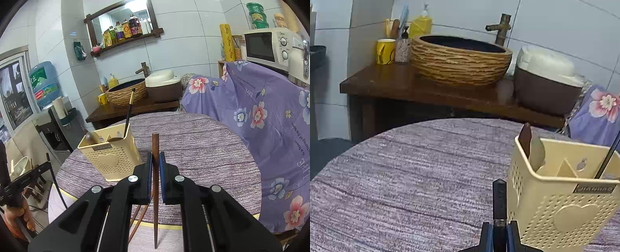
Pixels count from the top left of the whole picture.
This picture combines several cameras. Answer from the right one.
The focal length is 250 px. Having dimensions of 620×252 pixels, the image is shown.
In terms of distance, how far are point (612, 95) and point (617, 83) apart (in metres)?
0.53

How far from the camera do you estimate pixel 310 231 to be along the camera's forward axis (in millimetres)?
267

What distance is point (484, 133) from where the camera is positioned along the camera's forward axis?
580 millimetres

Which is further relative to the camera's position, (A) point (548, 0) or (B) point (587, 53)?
(B) point (587, 53)

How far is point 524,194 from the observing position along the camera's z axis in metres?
0.22

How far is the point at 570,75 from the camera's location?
722 mm

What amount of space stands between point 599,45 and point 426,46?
2.931 ft

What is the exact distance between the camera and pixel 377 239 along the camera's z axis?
0.932 ft

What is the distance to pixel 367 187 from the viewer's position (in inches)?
14.39

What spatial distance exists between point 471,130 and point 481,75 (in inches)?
11.67

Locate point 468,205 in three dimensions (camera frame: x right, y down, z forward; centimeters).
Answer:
(0.4, 12.3, 36.7)

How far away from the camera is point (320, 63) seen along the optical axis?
72.5 cm

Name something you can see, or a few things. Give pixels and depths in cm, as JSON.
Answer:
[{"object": "black chopstick", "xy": [500, 202], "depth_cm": 11.1}, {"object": "cream utensil holder", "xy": [563, 213], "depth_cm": 22.9}, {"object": "woven basin", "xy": [459, 62], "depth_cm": 77.1}]

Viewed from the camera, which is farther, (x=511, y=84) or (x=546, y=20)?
(x=546, y=20)

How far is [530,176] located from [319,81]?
933 millimetres

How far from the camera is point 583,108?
79.8cm

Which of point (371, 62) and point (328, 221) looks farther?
point (371, 62)

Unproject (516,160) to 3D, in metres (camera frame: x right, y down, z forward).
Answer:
(0.053, 0.035, 0.245)
